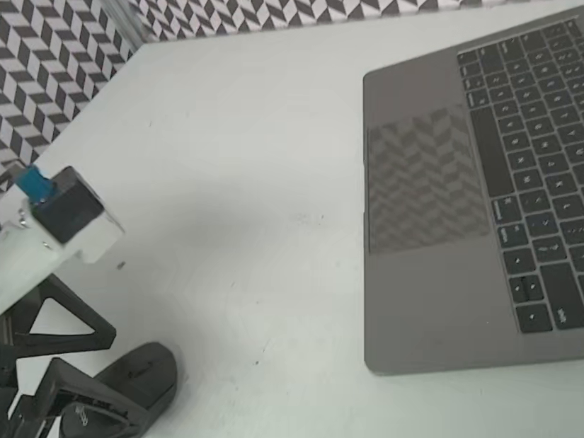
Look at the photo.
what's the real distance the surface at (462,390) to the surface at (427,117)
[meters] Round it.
0.20 meters.

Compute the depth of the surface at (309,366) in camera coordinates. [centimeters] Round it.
31 centimeters.

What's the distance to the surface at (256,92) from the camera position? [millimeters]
528 millimeters.

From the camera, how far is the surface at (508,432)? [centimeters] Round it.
25 centimeters.

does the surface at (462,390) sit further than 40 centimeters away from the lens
No.

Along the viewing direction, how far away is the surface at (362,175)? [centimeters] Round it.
39 centimeters.

